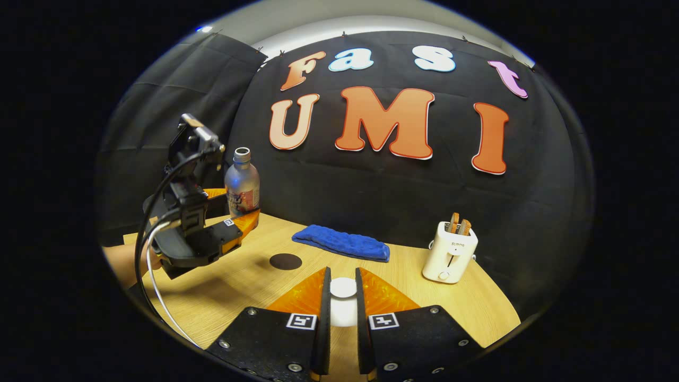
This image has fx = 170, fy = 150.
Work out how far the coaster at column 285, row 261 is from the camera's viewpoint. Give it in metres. 0.434 m
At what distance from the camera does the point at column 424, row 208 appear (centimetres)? 54.2 cm
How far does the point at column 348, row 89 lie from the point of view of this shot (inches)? 22.3 in
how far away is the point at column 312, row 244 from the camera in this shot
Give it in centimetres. 56.3 cm
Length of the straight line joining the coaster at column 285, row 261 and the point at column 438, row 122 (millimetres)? 689 mm
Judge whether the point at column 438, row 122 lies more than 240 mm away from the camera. Yep
